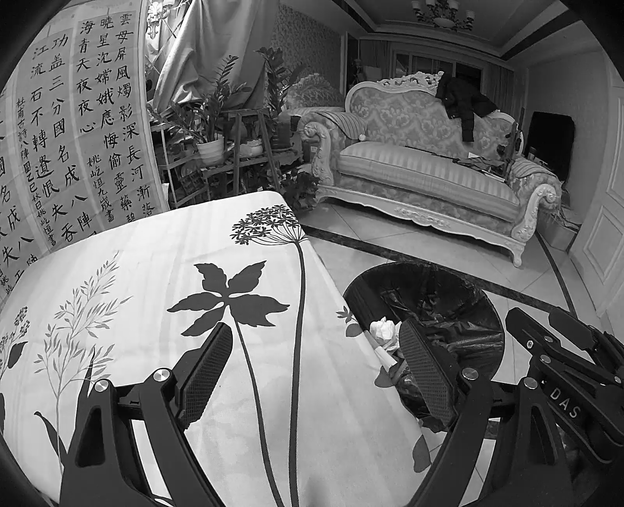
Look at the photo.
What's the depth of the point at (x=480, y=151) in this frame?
146.5cm.
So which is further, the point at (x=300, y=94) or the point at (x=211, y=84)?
The point at (x=300, y=94).
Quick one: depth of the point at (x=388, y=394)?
16.7cm.
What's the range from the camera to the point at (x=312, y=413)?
15.8cm.
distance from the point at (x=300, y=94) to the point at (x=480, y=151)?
233.8cm.
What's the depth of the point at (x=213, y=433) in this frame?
13.8cm.
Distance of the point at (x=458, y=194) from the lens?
122.9cm.
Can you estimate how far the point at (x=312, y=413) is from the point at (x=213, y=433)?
8.1cm.
